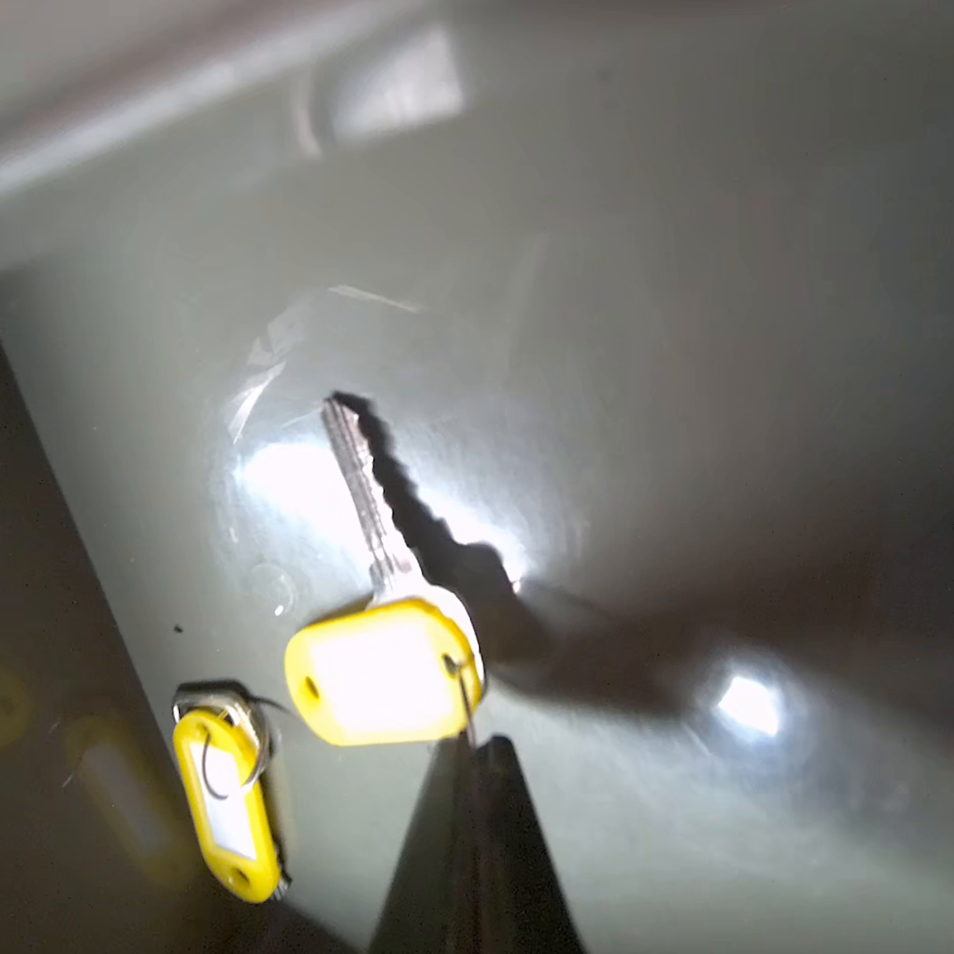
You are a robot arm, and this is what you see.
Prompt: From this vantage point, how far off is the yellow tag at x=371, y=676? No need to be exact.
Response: Around 11 cm.

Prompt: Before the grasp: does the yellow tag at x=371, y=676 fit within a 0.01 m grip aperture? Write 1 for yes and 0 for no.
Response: 0

